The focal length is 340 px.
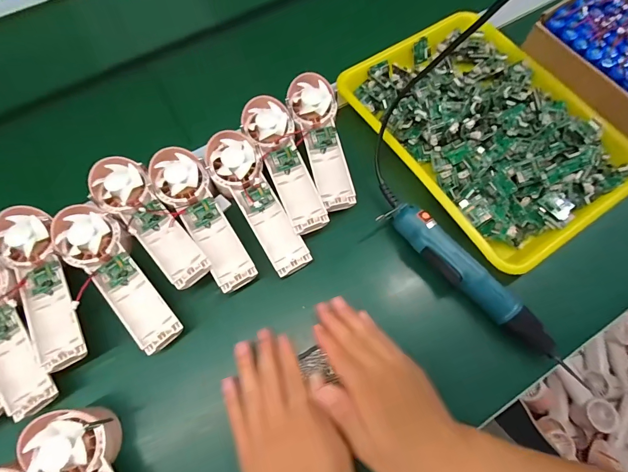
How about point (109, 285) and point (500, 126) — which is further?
point (500, 126)

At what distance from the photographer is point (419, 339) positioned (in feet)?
1.279

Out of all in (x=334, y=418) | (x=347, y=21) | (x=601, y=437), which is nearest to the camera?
(x=334, y=418)

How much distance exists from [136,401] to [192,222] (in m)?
0.197

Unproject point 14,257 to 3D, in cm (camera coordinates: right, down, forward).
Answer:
(-32.0, 2.3, 36.4)

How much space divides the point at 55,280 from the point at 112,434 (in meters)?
0.162

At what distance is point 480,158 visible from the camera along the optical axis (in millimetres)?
409

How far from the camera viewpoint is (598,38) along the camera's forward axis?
1.340ft

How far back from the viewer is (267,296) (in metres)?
0.404

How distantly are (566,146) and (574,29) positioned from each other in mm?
161

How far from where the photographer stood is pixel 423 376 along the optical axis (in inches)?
12.15

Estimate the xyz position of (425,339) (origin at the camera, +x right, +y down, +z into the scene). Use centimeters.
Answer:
(12.6, 11.7, 38.8)

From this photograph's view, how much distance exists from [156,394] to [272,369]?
5.64 inches

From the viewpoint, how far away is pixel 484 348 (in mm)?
363

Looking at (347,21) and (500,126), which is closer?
(500,126)

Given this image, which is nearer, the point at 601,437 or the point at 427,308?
the point at 427,308

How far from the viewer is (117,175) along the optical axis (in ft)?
1.250

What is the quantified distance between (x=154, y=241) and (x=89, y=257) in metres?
0.072

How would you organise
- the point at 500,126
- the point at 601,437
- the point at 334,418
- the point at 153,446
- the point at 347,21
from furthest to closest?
the point at 601,437 > the point at 347,21 > the point at 500,126 > the point at 153,446 > the point at 334,418

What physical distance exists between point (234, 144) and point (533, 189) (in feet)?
1.140

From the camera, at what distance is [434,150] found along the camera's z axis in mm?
425

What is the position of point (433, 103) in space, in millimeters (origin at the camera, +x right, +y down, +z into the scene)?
(155, -171, 440)

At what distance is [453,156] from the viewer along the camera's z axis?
1.365 feet
